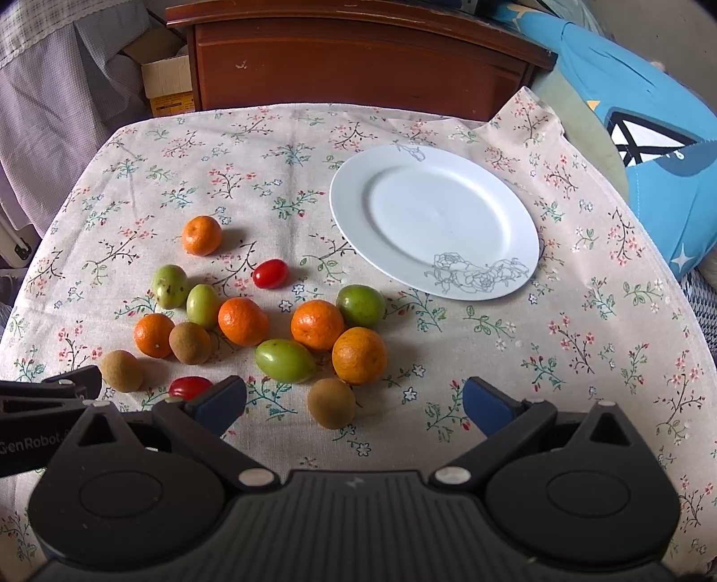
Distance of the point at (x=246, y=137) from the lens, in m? 0.340 m
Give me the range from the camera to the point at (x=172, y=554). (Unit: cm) 3.3 cm
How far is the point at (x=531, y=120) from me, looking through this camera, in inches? 13.2 in
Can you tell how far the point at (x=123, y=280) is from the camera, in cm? 22.8 cm
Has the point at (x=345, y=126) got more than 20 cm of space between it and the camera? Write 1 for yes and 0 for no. 1
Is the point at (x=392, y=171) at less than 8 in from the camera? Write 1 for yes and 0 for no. 0
